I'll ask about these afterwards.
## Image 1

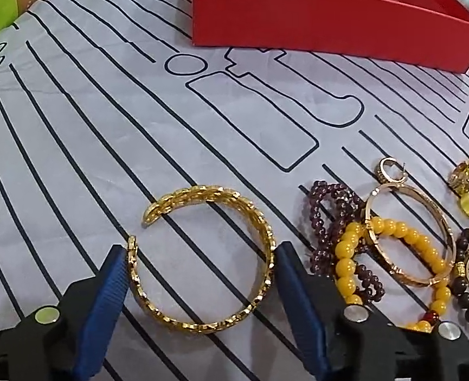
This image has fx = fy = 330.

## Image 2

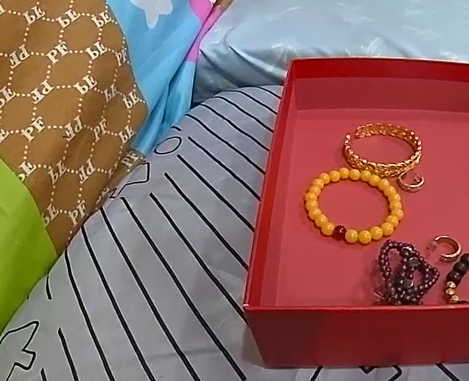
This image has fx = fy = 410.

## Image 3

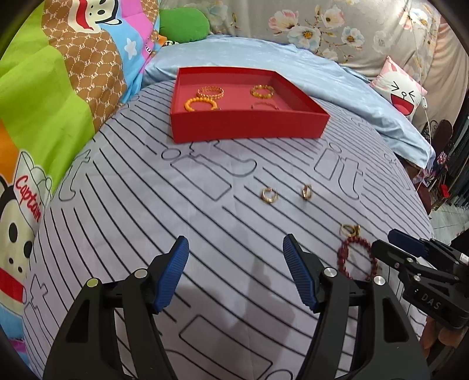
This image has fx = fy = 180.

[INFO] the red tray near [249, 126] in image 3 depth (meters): 0.235
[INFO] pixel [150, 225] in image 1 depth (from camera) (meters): 0.134
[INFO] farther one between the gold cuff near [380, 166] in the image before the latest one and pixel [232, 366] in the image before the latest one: gold cuff near [380, 166] in the image before the latest one
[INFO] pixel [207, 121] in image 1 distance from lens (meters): 0.166
